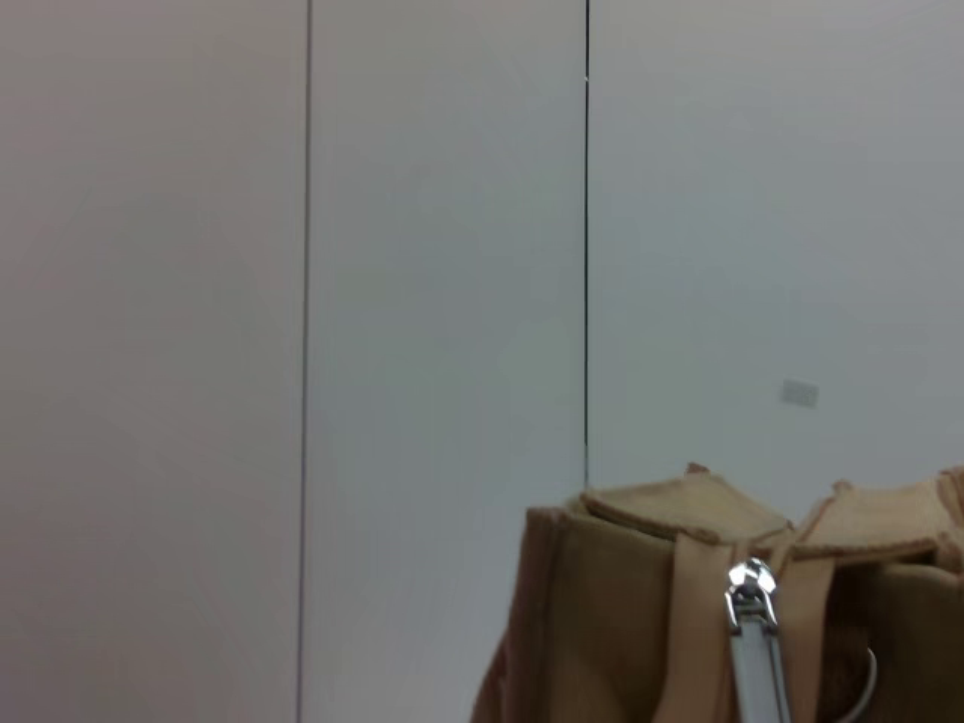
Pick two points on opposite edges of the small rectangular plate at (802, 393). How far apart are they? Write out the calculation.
Actual span ≈ 3.1 cm
Edges: (781, 390), (817, 398)
Span in pixels = sqrt((817 - 781)^2 + (398 - 390)^2) = 37 px
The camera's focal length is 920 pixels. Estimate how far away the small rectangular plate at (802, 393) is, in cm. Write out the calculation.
Distance from the camera = focal length * actual span / span in pixels = 920 * 3.1 / 37 = 77.1 cm
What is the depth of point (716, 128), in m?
0.86
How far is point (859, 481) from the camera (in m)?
0.79
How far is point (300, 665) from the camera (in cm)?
55.1
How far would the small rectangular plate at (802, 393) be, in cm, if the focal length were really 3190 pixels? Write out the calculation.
Distance from the camera = focal length * actual span / span in pixels = 3190 * 3.1 / 37 = 267.3 cm
